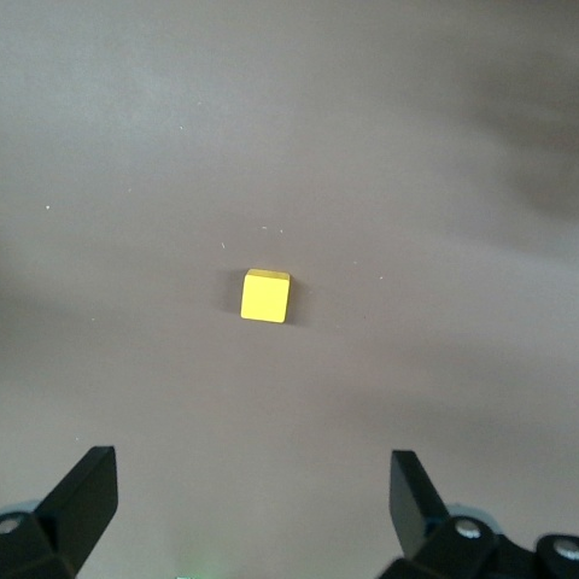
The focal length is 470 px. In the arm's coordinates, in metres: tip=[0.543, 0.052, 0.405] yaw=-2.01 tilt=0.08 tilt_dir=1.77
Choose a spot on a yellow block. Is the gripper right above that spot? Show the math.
Yellow block: at (265, 288)
Spot straight below the gripper: (299, 284)
Offset right in the picture ≈ -0.035 m
Offset up in the picture ≈ 0.002 m
Picture right, in the arm's axes = (cos(yaw), sin(yaw)) = (cos(-2.01), sin(-2.01)) = (-0.425, -0.905)
Picture up, in the arm's axes = (-sin(yaw), cos(yaw)) = (0.905, -0.425)
Move = offset right × picture right + offset up × picture up = -0.035 × (-0.425, -0.905) + 0.002 × (0.905, -0.425) = (0.017, 0.031) m
Goal = tip + move = (0.543, 0.052) + (0.017, 0.031) = (0.560, 0.083) m
Length of the move = √(0.017² + 0.031²) = 0.035 m
Lined up (within 0.02 m)? 0.035 ≥ 0.02, so no
